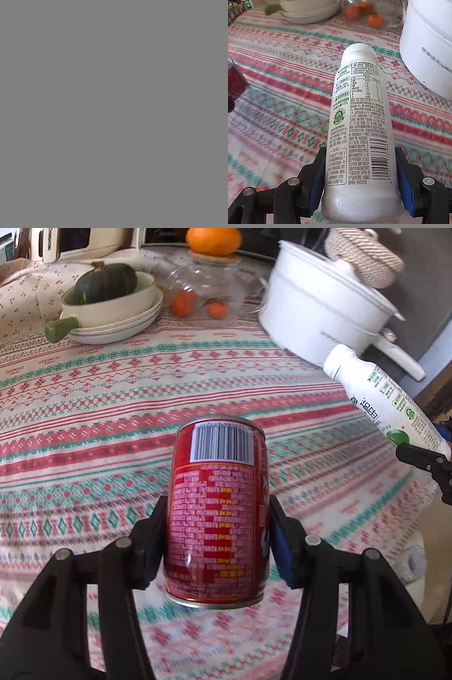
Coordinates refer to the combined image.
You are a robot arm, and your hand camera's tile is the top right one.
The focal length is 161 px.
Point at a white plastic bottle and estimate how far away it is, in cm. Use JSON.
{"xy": [360, 130], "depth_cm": 9.6}
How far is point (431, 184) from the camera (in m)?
0.071
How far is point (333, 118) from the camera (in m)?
0.112
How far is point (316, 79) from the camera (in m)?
0.267
